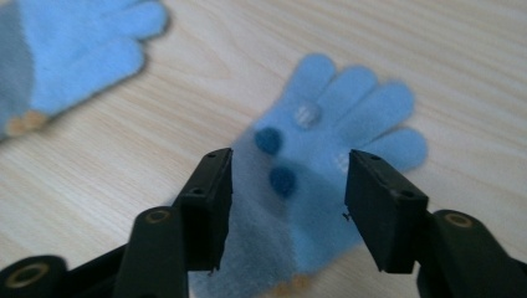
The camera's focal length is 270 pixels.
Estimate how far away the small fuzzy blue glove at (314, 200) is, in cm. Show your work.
True size ≈ 7.1 cm
Edge pixels: (237, 139), (359, 237)
Size in pixels = √((359 − 237)² + (237 − 139)²) = 156 px
Depth = focal length × true size / size in pixels = 270 × 7.1 / 156 = 12.3 cm
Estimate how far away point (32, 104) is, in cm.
14.0
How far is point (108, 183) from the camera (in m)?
0.14
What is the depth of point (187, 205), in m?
0.07
